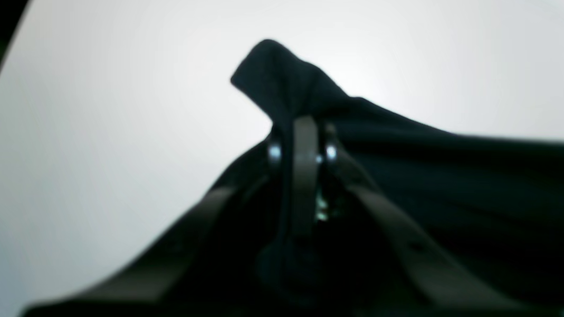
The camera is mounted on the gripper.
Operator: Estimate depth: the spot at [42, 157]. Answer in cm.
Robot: Roughly 21 centimetres.
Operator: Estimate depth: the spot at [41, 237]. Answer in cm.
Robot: Roughly 19 centimetres.
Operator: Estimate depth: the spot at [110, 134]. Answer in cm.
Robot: Roughly 21 centimetres.
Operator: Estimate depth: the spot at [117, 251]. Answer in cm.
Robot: Roughly 19 centimetres.
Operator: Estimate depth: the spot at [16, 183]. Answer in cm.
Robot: Roughly 21 centimetres.
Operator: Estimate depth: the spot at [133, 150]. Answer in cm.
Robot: Roughly 20 centimetres.
